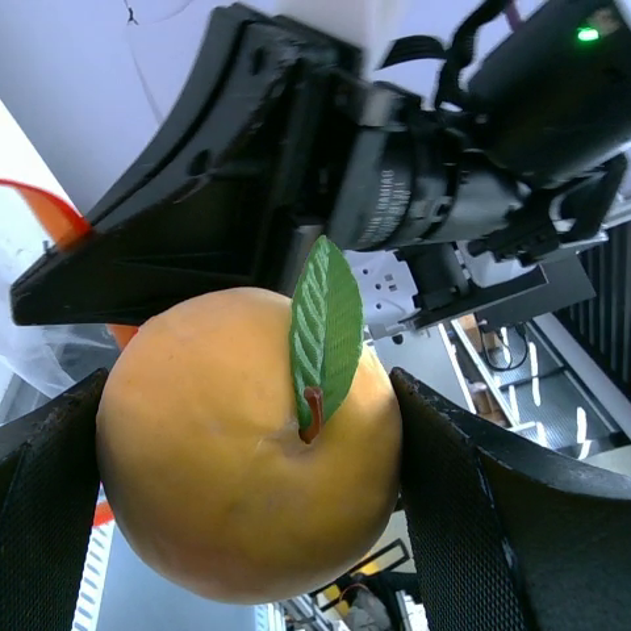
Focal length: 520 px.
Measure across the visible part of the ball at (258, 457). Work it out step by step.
Actual span ≈ 7.2 cm
Opposite edges: (113, 368), (382, 533)
Span in pixels = sqrt((382 - 113)^2 + (533 - 368)^2) = 316 px
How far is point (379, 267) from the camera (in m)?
0.489
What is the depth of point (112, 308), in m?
0.167
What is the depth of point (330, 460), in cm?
10.8
